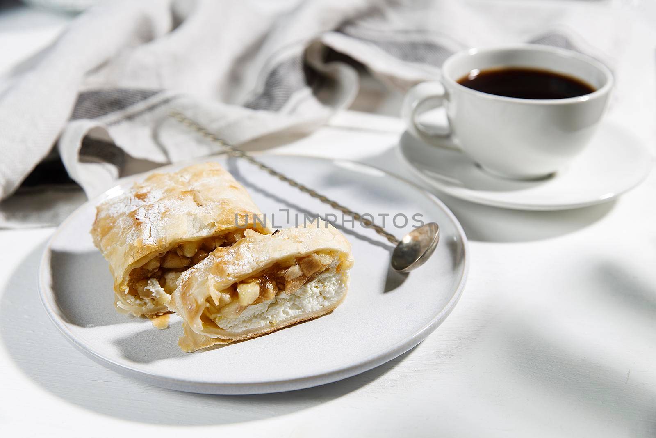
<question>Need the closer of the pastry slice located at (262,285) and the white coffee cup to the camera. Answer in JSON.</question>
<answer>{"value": "pastry slice"}</answer>
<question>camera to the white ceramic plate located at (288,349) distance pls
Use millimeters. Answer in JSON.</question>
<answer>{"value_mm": 372}</answer>
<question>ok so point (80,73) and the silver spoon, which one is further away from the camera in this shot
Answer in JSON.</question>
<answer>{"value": "point (80,73)"}</answer>
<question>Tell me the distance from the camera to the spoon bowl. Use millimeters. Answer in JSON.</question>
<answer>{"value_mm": 426}</answer>
